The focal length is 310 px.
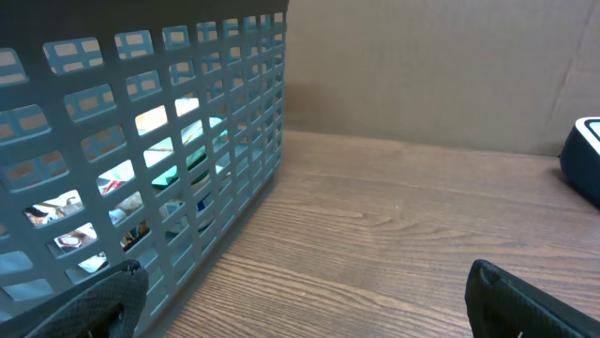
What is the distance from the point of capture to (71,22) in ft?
0.442

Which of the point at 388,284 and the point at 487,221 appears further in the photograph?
the point at 487,221

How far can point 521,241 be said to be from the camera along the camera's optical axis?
1.128 feet

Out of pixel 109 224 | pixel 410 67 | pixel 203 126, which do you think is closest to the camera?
pixel 109 224

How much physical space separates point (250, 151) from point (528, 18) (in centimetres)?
45.7

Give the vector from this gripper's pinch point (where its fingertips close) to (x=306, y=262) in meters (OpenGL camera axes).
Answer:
(0.006, -0.065, -0.231)

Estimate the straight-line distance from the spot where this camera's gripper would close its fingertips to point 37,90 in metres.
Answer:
0.136

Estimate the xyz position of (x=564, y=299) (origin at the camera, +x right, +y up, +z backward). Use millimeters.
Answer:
(242, -119, -277)

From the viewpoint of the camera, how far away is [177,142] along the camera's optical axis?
0.221 m

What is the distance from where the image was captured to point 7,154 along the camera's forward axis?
12.6 cm

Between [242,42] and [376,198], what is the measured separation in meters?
0.270

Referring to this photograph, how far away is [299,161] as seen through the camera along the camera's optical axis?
532 mm

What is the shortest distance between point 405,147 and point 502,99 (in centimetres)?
17.6

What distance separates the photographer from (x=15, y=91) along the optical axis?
0.123 m

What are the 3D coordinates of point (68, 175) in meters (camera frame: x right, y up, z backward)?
(-0.117, -0.003, -0.152)

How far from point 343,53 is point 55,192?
0.521 meters

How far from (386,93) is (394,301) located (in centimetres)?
40.5

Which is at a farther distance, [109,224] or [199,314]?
[199,314]

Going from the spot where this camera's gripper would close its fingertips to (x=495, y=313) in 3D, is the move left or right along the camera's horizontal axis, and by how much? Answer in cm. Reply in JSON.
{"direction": "right", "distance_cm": 4.9}

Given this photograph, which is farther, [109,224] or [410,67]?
[410,67]

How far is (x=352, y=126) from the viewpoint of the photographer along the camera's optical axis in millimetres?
632

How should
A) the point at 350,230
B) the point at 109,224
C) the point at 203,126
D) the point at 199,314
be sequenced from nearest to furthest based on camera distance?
1. the point at 109,224
2. the point at 203,126
3. the point at 199,314
4. the point at 350,230

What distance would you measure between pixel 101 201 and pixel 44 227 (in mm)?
29

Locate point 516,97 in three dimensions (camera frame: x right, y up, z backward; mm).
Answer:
(357, 121, -501)

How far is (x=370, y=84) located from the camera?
58.0 cm

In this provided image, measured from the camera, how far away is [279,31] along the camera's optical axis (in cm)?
33.6

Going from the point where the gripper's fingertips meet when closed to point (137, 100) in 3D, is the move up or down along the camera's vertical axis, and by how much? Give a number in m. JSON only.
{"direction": "up", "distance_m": 0.074}
